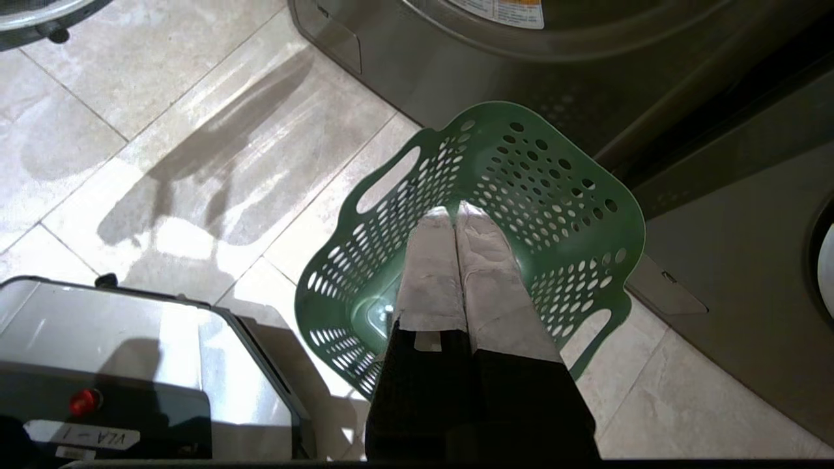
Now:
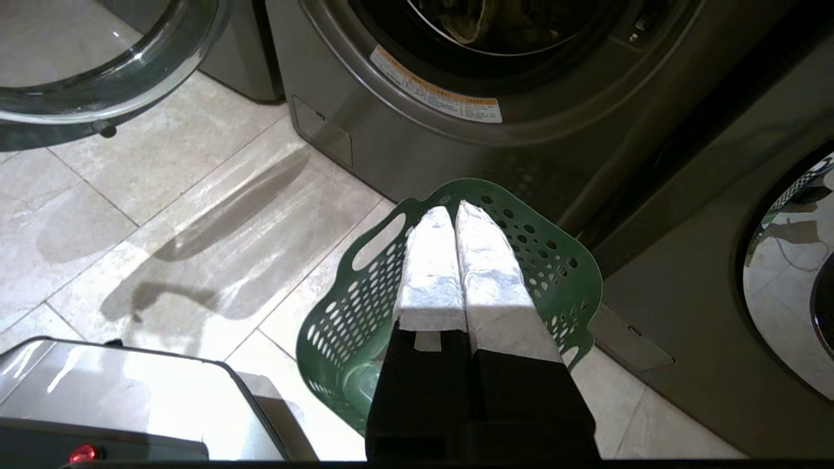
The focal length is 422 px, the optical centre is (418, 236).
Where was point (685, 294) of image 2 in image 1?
[739, 247]
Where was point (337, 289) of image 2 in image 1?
[340, 234]
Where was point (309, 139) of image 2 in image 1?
[312, 39]
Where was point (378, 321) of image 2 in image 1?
[389, 253]
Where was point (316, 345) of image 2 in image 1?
[320, 289]
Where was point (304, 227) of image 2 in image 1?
[309, 144]
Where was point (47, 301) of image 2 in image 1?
[41, 222]
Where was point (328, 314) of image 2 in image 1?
[332, 258]
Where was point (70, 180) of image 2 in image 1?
[46, 85]
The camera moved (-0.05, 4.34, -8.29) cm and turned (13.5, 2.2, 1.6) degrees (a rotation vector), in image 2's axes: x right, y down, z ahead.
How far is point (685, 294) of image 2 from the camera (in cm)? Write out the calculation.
Match in image 1: (739, 247)
Lens distortion: small
Corrected for the turn = (739, 247) rotated by (-13.5, -2.2, -1.6) degrees = (725, 338)
Parallax in y = 338 - 294 = 44 px
Pixels from centre = 338 - 236 = 102 px
Depth = (focal length * move down - pixels from centre * move ahead) / parallax = (422 * 4.34 - 102 * (-8.29)) / 44 = (1831.48 - (-845.58)) / 44 = 2677.06 / 44 = 60.8 cm
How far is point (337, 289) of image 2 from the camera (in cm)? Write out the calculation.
Match in image 1: (340, 234)
Lens distortion: small
Corrected for the turn = (340, 234) rotated by (-13.5, -2.2, -1.6) degrees = (322, 338)
Parallax in y = 338 - 289 = 49 px
Pixels from centre = 338 - 236 = 102 px
Depth = (focal length * move down - pixels from centre * move ahead) / parallax = (422 * 4.34 - 102 * (-8.29)) / 49 = (1831.48 - (-845.58)) / 49 = 2677.06 / 49 = 54.6 cm
